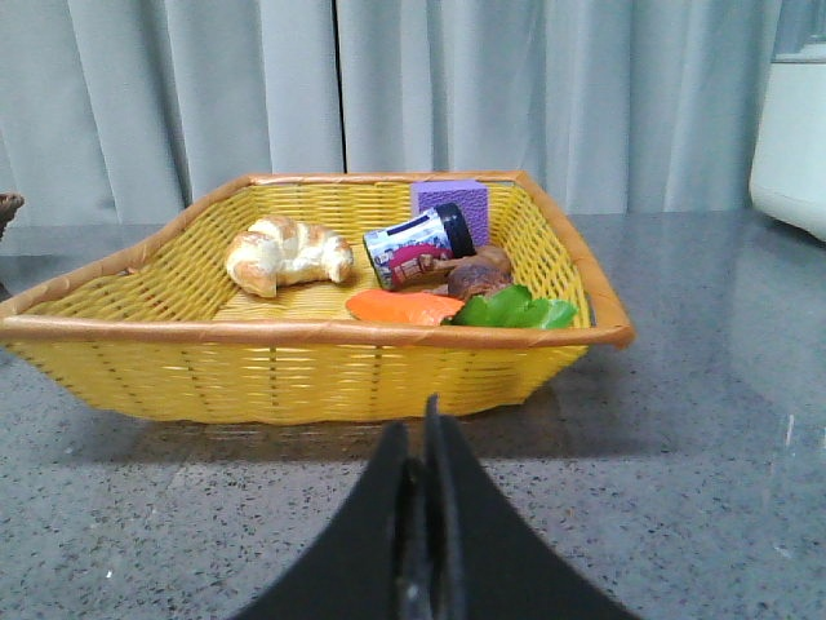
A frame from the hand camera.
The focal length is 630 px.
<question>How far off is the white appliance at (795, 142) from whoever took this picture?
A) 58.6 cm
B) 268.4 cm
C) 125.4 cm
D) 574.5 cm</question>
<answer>A</answer>
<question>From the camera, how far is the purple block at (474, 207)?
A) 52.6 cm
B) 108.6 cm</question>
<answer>A</answer>
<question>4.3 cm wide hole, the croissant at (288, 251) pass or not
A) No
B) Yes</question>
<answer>A</answer>
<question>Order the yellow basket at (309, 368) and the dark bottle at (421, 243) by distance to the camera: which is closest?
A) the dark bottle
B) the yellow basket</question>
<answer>B</answer>
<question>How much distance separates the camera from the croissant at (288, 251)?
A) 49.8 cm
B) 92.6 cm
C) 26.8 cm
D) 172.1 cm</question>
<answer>A</answer>
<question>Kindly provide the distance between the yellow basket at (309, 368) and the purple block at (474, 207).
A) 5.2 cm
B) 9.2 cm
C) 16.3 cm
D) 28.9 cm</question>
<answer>D</answer>
